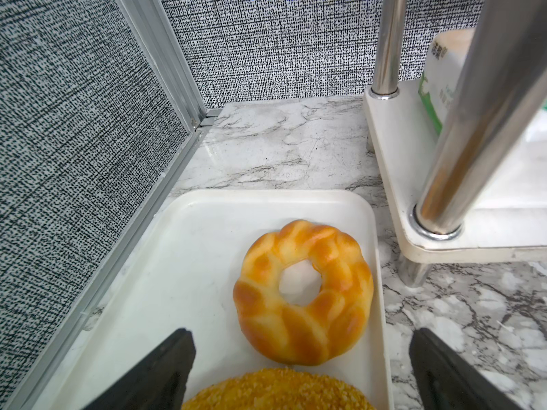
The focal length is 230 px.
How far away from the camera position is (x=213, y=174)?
1.009 ft

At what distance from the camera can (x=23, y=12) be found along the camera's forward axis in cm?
25.1

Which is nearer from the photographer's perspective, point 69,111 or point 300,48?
point 69,111

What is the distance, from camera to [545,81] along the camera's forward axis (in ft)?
0.21

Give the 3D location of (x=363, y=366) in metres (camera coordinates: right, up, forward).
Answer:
(0.058, -0.097, 0.141)

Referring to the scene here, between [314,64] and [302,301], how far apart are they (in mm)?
356

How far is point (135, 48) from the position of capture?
0.37 m

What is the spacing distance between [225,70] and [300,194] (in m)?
0.30

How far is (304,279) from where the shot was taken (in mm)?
187

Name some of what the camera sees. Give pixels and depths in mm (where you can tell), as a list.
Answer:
- orange bread ring (302, 294)
- white tray (210, 248): 230 mm
- seeded loaf (277, 391): 119 mm

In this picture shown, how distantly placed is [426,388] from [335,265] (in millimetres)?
92

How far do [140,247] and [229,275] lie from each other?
99 mm

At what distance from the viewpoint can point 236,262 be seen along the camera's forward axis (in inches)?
8.40

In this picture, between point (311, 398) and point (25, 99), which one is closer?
point (311, 398)

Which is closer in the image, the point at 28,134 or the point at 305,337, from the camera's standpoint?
the point at 305,337

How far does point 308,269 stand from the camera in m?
0.19

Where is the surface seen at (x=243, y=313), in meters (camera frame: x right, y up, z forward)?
(-0.020, -0.070, 0.159)

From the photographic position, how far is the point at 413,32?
0.33 meters
